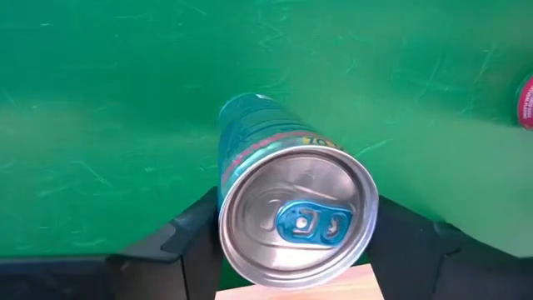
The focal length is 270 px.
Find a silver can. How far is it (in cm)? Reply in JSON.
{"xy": [298, 199], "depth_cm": 8.3}
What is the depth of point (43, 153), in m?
0.18
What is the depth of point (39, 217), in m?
0.20
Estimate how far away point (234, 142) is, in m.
0.10
